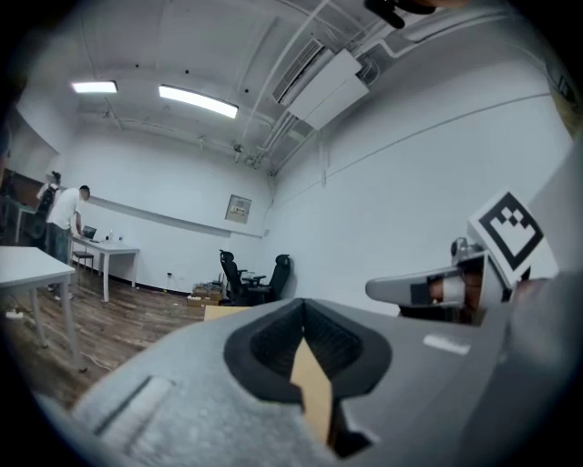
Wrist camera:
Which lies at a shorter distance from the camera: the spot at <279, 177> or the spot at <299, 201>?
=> the spot at <299, 201>
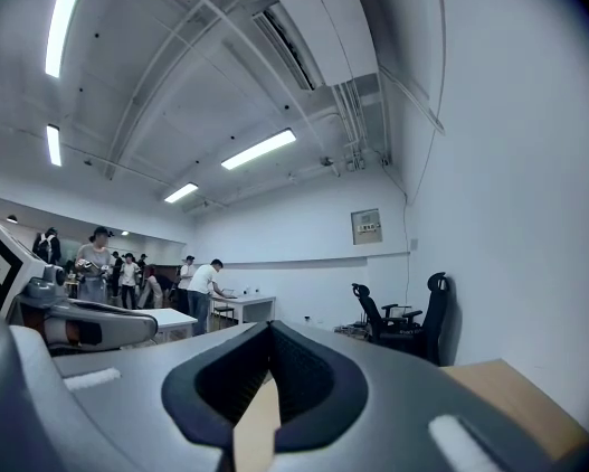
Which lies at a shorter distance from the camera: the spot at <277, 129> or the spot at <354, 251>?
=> the spot at <277, 129>
